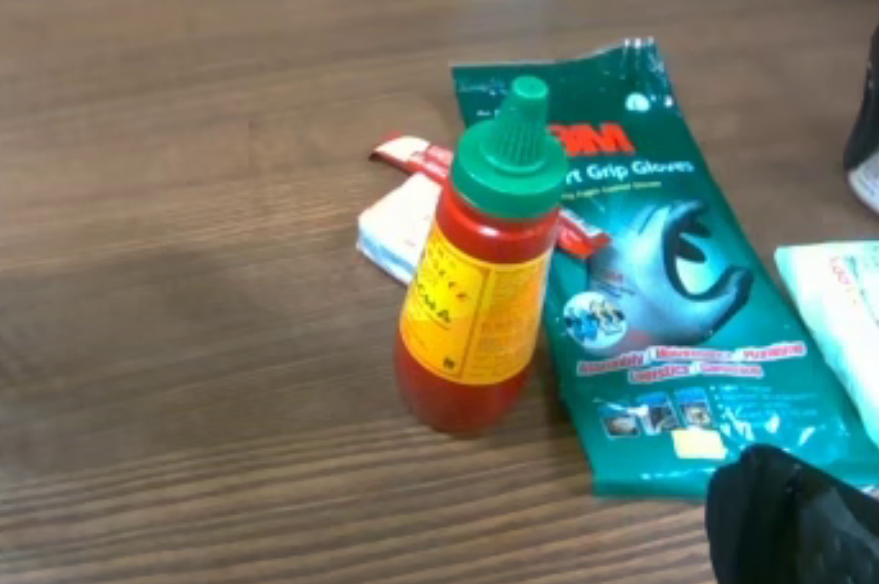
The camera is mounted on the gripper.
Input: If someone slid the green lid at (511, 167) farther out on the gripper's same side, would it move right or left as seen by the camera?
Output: right
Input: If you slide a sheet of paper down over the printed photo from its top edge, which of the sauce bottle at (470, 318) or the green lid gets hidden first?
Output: the green lid
